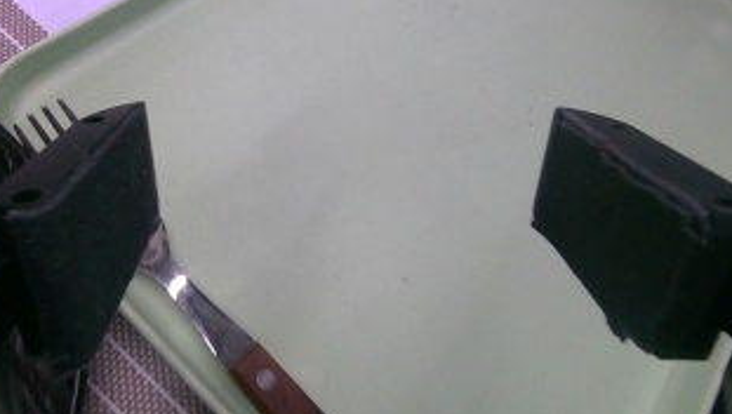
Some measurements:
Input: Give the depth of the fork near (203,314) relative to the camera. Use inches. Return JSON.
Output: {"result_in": 6.5}
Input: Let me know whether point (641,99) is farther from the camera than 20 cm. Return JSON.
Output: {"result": true}
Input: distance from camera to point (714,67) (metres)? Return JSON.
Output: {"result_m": 0.300}
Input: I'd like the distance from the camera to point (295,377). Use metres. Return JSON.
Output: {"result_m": 0.167}
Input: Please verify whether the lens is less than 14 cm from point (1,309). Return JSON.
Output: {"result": true}
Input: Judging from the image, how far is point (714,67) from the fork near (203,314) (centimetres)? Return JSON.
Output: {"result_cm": 30.3}
